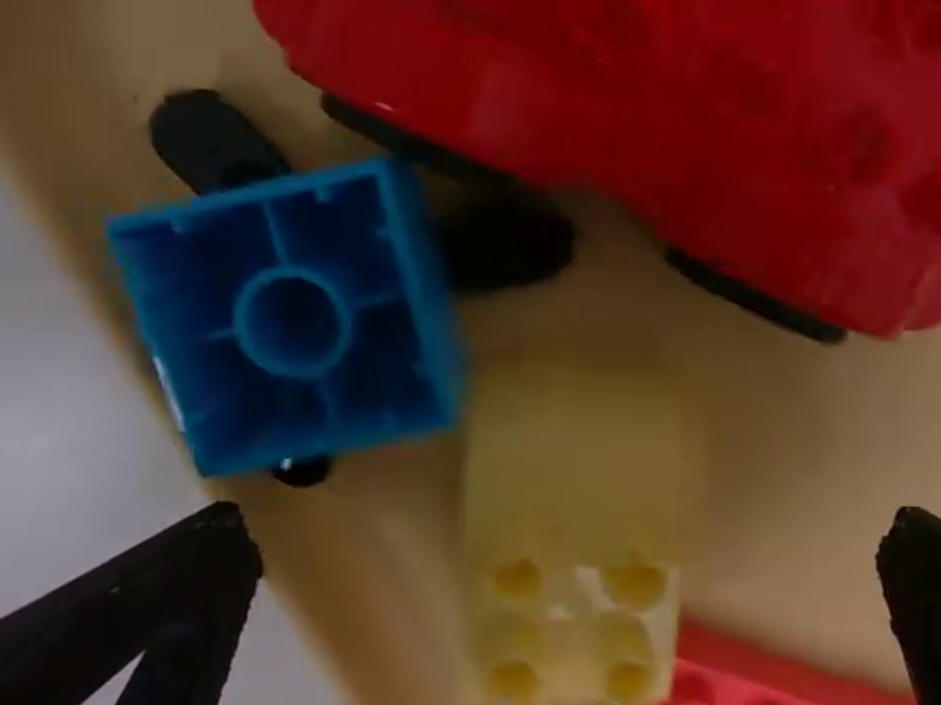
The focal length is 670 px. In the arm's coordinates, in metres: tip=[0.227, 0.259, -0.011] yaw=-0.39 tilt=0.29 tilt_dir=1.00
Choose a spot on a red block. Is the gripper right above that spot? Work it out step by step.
Red block: at (827, 79)
Where the gripper would land: (565, 543)
Offset right in the image ≈ 0.030 m
Offset up in the image ≈ 0.062 m
Image right, in the arm's axes = (cos(yaw), sin(yaw)) = (cos(-0.39), sin(-0.39)) = (0.925, -0.380)
Image up, in the arm's axes = (-sin(yaw), cos(yaw)) = (0.380, 0.925)
Move = offset right × image right + offset up × image up = 0.030 × (0.925, -0.380) + 0.062 × (0.380, 0.925) = (0.051, 0.046) m
Target = tip + move = (0.227, 0.259) + (0.051, 0.046) = (0.278, 0.305) m
Distance to move = √(0.051² + 0.046²) = 0.069 m
Lined up (within 0.02 m)? 0.069 ≥ 0.02, so no
